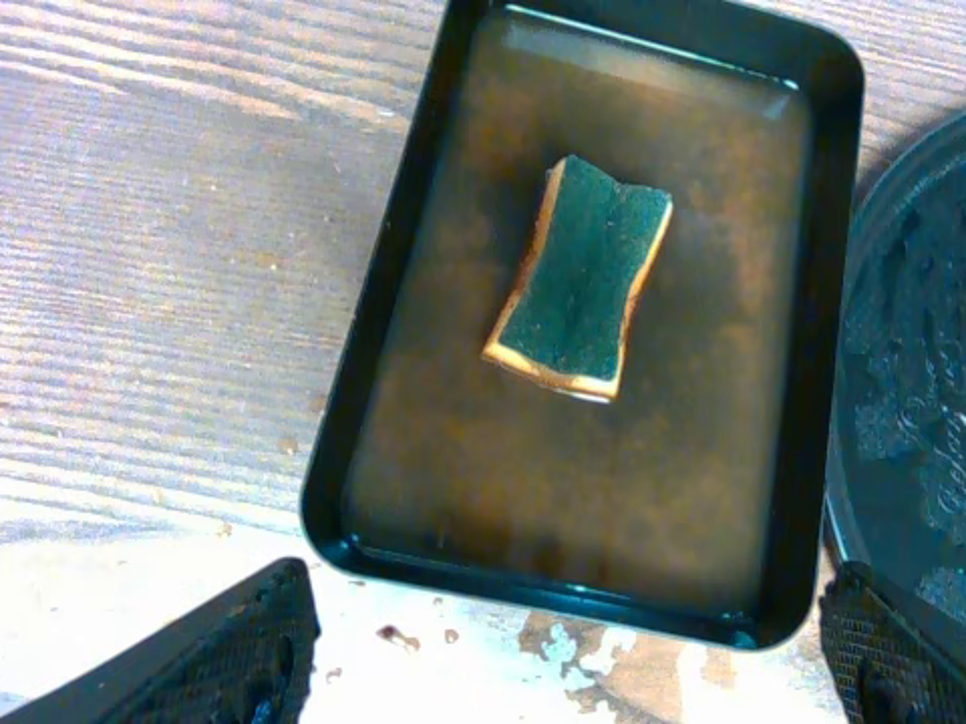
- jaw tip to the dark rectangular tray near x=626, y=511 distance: 181 millimetres.
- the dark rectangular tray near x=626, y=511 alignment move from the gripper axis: Right by 23 millimetres, down by 103 millimetres.
